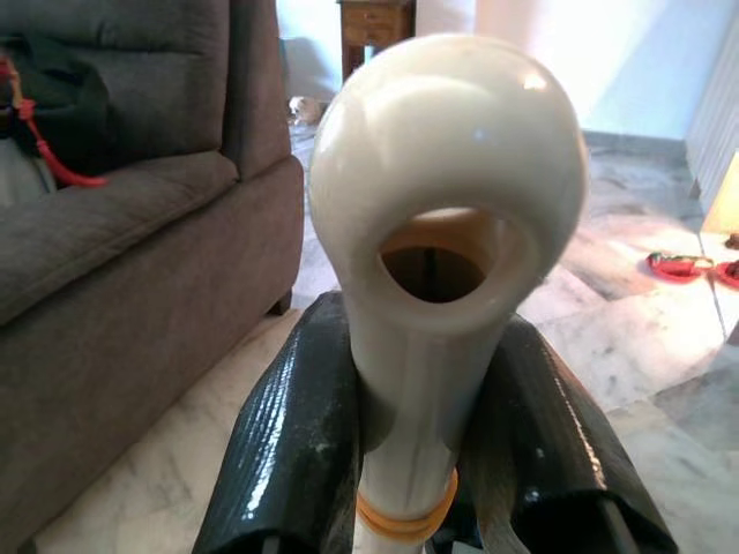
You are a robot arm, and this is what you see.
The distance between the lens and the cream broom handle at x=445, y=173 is 67 millimeters.
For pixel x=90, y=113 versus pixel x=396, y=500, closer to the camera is pixel x=396, y=500.
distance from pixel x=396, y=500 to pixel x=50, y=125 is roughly 931 millimeters
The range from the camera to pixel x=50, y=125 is 788 millimeters.
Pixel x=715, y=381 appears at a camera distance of 1160 millimeters.
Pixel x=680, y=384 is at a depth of 1154 millimeters.
